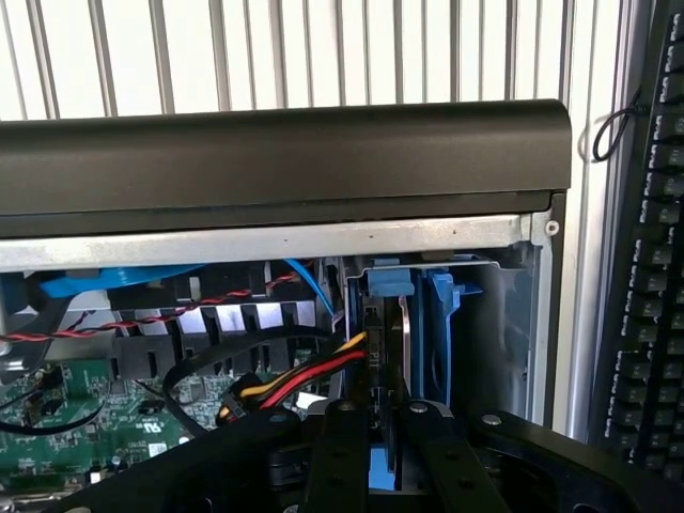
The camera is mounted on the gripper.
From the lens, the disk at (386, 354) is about 169 millimetres away.
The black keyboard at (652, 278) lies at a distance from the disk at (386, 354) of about 236 millimetres.
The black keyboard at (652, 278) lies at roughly 292 millimetres from the camera.
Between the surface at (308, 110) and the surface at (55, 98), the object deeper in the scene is the surface at (55, 98).
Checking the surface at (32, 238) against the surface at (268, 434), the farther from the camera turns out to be the surface at (32, 238).
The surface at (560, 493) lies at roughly 86 millimetres from the camera.
